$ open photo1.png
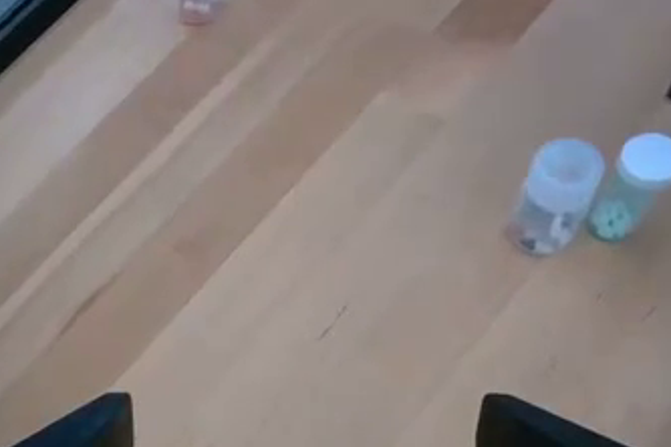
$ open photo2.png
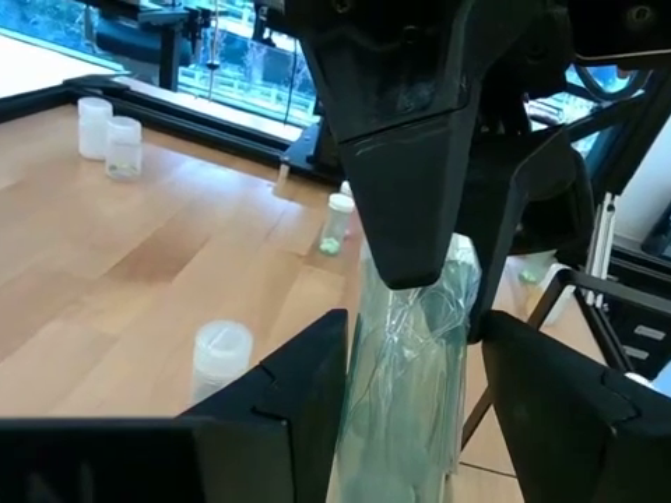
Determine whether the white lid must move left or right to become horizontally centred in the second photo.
right

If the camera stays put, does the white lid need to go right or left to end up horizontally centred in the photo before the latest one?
left

